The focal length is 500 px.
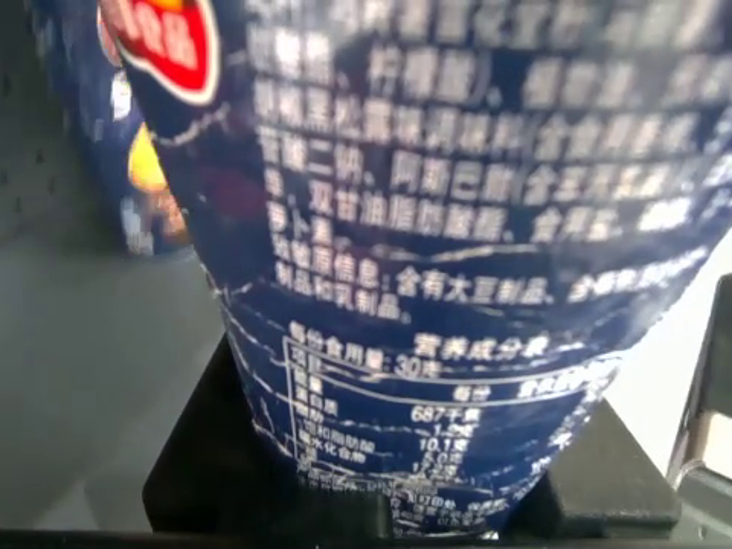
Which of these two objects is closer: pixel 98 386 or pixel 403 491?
pixel 403 491

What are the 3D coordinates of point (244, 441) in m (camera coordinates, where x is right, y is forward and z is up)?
(-0.019, 0.075, -0.025)

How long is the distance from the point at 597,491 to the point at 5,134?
33.4 centimetres

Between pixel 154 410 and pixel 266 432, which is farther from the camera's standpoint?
pixel 154 410

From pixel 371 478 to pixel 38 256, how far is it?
12.46 inches

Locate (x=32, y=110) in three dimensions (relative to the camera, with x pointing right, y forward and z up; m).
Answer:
(-0.196, 0.282, 0.097)

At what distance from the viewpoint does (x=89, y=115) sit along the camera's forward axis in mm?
248

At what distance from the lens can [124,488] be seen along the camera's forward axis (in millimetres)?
233

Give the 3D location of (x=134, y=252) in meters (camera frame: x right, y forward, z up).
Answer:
(-0.151, 0.319, 0.014)

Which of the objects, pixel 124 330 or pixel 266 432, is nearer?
pixel 266 432

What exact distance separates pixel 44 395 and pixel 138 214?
0.12 m

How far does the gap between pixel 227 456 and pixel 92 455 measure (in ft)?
0.70

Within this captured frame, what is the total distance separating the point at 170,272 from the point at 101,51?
0.14 m

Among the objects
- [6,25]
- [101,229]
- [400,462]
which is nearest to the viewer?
[400,462]

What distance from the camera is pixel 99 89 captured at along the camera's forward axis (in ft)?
0.78

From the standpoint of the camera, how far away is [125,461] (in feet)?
0.79

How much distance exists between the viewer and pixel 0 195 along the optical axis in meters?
0.29

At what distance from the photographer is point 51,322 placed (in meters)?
0.28

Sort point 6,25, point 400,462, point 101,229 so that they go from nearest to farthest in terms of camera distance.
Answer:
point 400,462 → point 6,25 → point 101,229

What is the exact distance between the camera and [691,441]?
1.158 feet

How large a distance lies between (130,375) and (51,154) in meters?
0.15

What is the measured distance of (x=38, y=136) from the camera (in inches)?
11.53

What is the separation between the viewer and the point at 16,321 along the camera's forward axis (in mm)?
274
